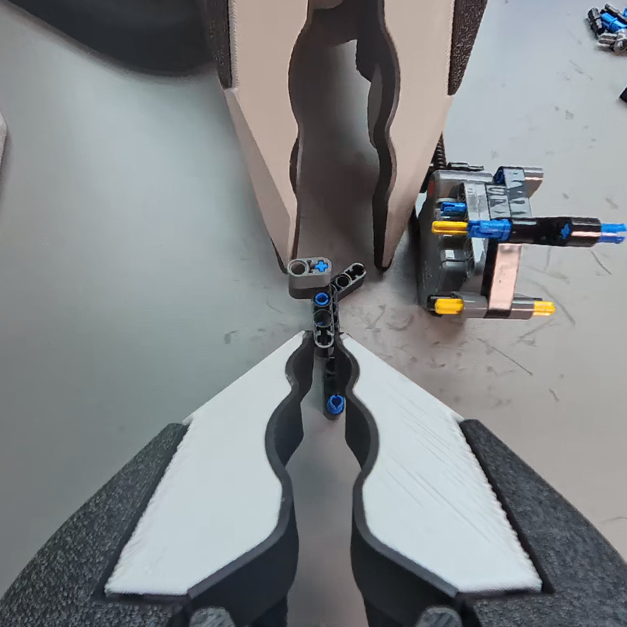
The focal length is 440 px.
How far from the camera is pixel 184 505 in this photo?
73 millimetres

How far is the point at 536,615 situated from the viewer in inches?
2.10

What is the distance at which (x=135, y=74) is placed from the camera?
239mm

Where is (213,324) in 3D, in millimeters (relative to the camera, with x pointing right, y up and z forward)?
(-40, -7, 182)

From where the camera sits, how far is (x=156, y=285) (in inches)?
7.41

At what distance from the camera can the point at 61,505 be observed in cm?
14.7

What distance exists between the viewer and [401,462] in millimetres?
81

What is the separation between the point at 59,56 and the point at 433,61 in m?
0.18

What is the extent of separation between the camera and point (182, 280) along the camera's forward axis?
0.19 metres

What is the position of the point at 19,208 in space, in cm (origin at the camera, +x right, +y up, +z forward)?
(-12.5, 4.1, 20.1)

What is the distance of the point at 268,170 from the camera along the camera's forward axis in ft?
0.55

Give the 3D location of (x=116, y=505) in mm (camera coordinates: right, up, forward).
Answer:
(-34, -34, 73)

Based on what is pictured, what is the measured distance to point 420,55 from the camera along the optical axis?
163mm
